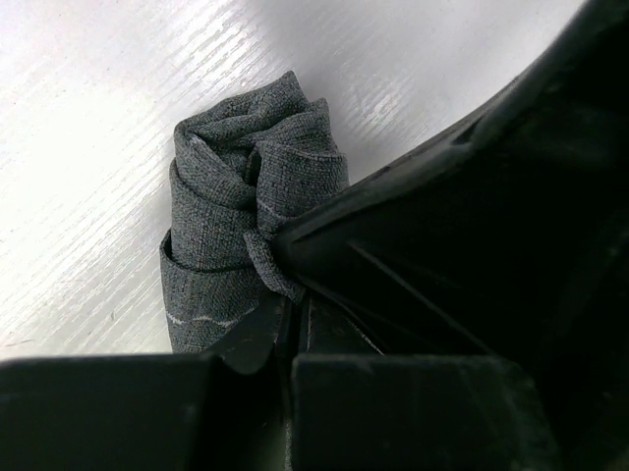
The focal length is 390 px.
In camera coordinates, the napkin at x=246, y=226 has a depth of 12.7 cm.
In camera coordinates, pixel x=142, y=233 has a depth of 13.7 cm.
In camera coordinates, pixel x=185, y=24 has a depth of 12.4 cm.
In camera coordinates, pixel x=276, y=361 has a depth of 7.2 cm.
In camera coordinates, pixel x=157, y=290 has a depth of 14.5 cm.
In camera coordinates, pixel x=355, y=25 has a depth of 14.0 cm.
